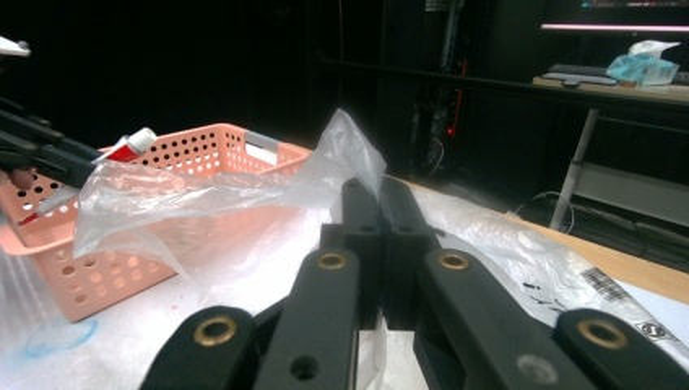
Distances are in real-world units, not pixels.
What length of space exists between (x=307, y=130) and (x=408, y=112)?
50.2cm

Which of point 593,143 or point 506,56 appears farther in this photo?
point 506,56

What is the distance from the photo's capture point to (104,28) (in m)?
0.96

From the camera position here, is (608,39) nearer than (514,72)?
Yes

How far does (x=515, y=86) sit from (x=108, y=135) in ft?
3.88

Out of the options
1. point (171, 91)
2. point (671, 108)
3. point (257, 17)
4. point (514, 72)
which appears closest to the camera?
point (671, 108)

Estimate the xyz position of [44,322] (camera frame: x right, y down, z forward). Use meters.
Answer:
(-0.257, 0.110, 0.301)

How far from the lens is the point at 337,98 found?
151.9 centimetres

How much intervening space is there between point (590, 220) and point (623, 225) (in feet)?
0.48

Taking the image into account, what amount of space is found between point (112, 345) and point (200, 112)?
1.16 m

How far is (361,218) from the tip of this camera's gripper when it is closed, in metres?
0.03

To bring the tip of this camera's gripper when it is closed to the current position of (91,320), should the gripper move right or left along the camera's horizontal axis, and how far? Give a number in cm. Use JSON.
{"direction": "left", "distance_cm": 22.7}

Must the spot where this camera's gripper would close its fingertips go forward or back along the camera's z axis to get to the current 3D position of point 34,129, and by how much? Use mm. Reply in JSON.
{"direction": "forward", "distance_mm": 185}

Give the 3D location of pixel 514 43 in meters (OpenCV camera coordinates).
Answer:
(0.859, -0.765, 1.769)

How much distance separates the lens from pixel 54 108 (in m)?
0.92

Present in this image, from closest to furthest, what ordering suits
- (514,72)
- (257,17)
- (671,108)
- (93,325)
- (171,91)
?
(93,325)
(671,108)
(171,91)
(257,17)
(514,72)

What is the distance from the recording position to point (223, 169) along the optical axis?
58.1cm

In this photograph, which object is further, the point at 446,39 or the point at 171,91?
the point at 446,39

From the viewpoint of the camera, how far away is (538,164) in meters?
1.64

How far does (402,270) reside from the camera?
0.08 metres

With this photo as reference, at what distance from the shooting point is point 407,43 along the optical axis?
4.936ft

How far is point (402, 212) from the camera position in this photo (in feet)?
0.29

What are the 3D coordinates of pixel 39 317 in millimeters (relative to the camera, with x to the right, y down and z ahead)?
(-265, 107, 306)

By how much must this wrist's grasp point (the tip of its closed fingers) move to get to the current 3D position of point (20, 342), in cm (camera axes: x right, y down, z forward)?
(-27.0, 11.2, 17.1)

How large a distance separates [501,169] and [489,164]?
0.07 metres

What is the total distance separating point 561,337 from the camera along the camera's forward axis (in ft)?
0.19

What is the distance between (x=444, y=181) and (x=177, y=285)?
70.51 inches
